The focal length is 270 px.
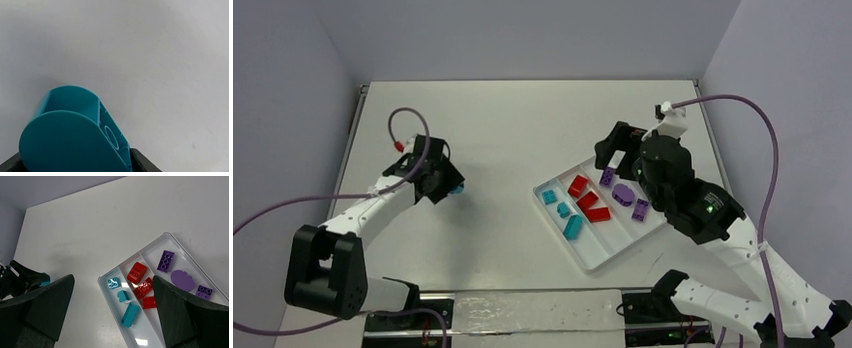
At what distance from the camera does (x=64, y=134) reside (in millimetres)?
106

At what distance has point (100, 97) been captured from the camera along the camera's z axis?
21.1 centimetres

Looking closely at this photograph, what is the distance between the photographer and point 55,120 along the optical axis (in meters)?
0.104

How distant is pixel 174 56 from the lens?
22.9 centimetres

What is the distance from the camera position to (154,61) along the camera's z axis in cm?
22.3

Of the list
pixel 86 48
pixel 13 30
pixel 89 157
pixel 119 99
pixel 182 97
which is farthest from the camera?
pixel 182 97

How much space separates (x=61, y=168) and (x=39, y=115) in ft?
0.082

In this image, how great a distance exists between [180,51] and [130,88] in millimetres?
50

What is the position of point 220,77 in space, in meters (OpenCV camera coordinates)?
(0.095, -0.007, 0.255)

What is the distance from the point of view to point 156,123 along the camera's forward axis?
240mm

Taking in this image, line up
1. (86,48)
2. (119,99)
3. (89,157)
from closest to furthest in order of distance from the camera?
(89,157)
(86,48)
(119,99)

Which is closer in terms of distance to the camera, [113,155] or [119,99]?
[113,155]

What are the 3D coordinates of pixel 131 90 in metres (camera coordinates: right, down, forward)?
(0.014, 0.004, 0.221)

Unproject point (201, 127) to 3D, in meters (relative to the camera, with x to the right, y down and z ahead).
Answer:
(0.082, 0.040, 0.263)

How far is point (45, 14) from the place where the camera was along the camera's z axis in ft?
0.591

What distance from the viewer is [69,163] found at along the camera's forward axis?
0.362 ft

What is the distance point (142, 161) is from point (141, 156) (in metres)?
0.010

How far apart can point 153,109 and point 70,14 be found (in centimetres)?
10.3

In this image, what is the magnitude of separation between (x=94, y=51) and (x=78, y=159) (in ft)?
0.346

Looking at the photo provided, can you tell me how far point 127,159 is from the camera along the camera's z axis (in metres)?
0.130

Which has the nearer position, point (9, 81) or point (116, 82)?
point (9, 81)

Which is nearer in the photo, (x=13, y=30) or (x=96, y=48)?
(x=13, y=30)
